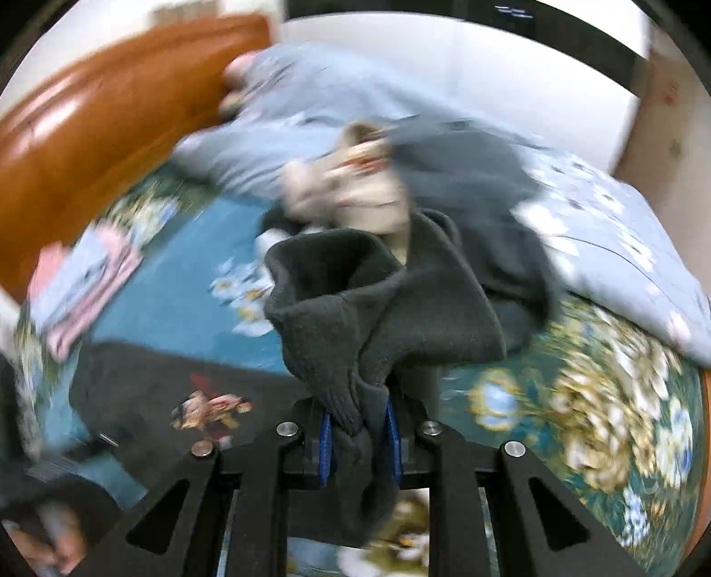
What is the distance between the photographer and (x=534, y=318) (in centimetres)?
30.4

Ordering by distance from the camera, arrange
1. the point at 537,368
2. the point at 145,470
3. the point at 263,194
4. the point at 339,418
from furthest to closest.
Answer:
1. the point at 263,194
2. the point at 537,368
3. the point at 145,470
4. the point at 339,418

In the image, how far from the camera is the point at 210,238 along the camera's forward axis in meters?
0.529

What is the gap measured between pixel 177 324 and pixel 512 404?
20.76 inches

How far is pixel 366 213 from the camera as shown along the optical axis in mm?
321

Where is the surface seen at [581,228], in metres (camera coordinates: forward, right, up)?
(0.465, 0.515, 0.145)

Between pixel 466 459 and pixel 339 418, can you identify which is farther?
pixel 339 418

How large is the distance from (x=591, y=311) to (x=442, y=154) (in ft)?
1.366

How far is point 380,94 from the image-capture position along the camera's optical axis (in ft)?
2.481

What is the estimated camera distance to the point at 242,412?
0.982 feet

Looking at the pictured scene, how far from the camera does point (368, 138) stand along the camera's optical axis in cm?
55.6

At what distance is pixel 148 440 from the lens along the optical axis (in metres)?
0.254

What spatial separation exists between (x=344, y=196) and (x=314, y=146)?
354 millimetres

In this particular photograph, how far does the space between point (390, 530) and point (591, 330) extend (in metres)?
0.460

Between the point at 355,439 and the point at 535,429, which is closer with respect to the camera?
the point at 355,439

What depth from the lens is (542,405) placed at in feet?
0.962

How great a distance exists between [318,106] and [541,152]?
83.2 centimetres

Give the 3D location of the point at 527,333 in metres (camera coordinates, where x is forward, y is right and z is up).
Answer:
(0.317, 0.231, -0.057)

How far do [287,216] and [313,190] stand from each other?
3.18 inches

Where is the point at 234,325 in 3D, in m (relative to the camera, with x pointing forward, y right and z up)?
(0.395, -0.187, -0.056)

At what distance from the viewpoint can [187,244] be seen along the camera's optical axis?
0.521 metres

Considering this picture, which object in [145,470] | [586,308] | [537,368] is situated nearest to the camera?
[145,470]

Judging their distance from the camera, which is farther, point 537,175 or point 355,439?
point 537,175
